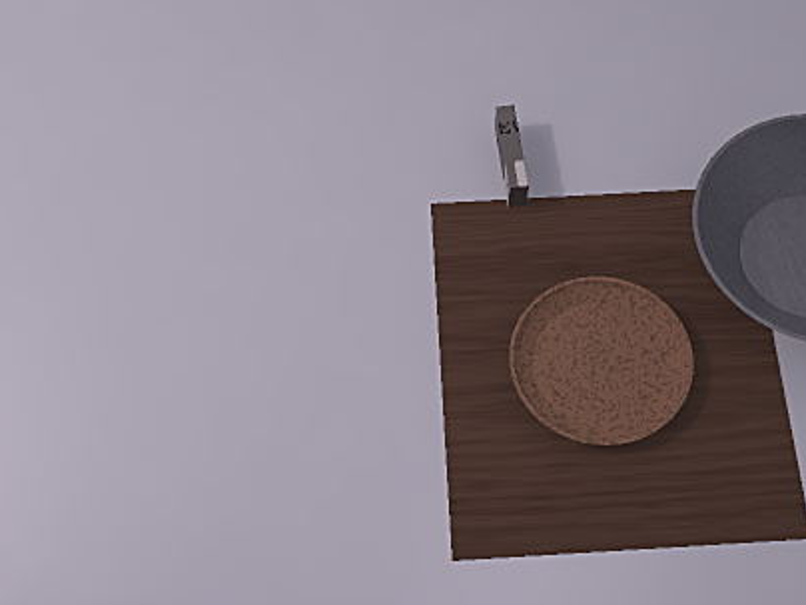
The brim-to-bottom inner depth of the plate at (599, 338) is 10 mm.
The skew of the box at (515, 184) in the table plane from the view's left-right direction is 84 degrees.
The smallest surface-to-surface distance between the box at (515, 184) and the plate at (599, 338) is 81 mm.
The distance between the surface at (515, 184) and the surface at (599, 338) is 138 mm.
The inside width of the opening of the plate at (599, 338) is 131 mm.
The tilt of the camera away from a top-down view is 27 degrees.
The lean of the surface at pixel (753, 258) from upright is 89 degrees.
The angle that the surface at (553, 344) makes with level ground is 0 degrees.
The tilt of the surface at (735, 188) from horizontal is 47 degrees.
